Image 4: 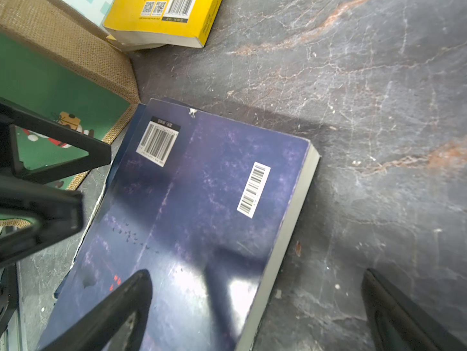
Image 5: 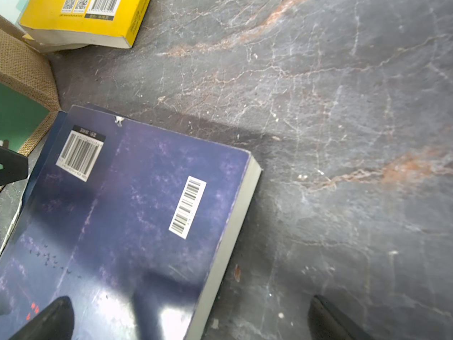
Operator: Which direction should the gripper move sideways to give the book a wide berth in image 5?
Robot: right
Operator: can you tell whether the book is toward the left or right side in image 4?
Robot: left
